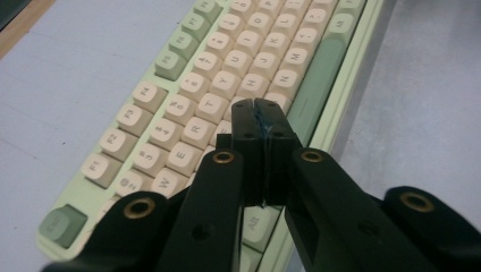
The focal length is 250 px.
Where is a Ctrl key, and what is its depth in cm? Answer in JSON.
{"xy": [62, 223], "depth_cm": 13.9}
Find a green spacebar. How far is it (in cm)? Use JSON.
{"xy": [314, 90], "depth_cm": 15.0}
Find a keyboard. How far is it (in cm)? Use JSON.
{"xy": [276, 50], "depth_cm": 16.8}
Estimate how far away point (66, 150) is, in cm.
21.1
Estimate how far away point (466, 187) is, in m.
0.136
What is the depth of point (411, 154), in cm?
14.9
